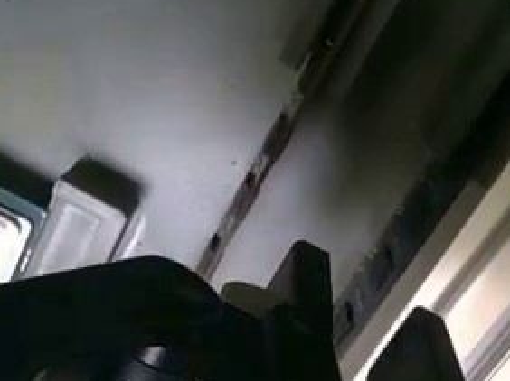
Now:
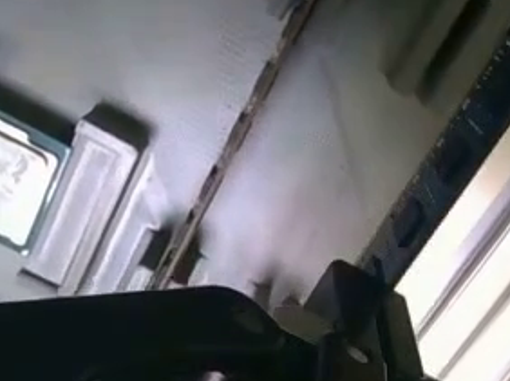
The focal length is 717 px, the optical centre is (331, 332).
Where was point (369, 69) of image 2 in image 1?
[400, 124]
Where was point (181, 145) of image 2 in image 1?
[177, 209]
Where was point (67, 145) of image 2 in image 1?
[43, 208]
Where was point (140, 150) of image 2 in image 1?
[128, 215]
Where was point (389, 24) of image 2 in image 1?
[425, 72]
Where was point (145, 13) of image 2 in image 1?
[136, 57]
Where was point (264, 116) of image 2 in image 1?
[275, 176]
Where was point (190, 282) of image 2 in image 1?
hidden
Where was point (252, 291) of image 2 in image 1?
hidden
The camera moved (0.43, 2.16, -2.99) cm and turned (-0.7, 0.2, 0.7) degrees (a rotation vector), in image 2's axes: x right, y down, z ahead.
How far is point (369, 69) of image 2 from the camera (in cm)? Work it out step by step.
Match in image 1: (400, 124)
Lens distortion: small
With the camera's turn undone = (400, 124) rotated by (0.7, -0.2, -0.7) degrees = (395, 114)
Shift in y = 114 - 69 = 45 px
Pixels from centre = 114 - 332 = -218 px
Depth = (focal length * move down - pixels from centre * move ahead) / shift = (717 * 2.16 - (-218) * (-2.99)) / 45 = (1548.72 - 651.82) / 45 = 896.9 / 45 = 19.9 cm
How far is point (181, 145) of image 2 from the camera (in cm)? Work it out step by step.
Match in image 1: (177, 209)
Lens distortion: small
With the camera's turn undone = (177, 209) rotated by (0.7, -0.2, -0.7) degrees = (172, 202)
Shift in y = 202 - 145 = 57 px
Pixels from centre = 202 - 332 = -130 px
Depth = (focal length * move down - pixels from centre * move ahead) / shift = (717 * 2.16 - (-130) * (-2.99)) / 57 = (1548.72 - 388.7) / 57 = 1160.02 / 57 = 20.4 cm
